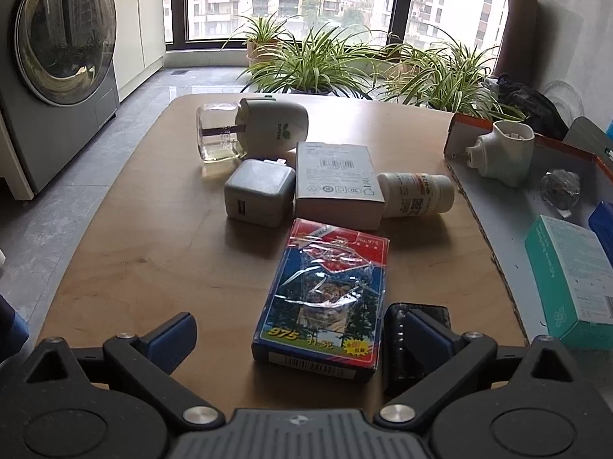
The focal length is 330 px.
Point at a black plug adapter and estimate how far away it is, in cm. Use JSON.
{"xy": [396, 346], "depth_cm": 14.5}
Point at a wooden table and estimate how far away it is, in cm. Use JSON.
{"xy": [146, 256], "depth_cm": 19.6}
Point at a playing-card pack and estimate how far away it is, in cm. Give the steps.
Position in the image: (325, 294)
Endpoints: (270, 287), (382, 311)
Size in the image = √((382 - 270)² + (311 - 287)²) = 115 px
Physical size ≈ 5.7 cm
Depth = focal length × physical size / size in the image = 330 × 5.7 / 115 = 16.4 cm
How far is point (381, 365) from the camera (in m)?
0.155
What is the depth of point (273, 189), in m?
0.208
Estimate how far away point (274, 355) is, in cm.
14.5
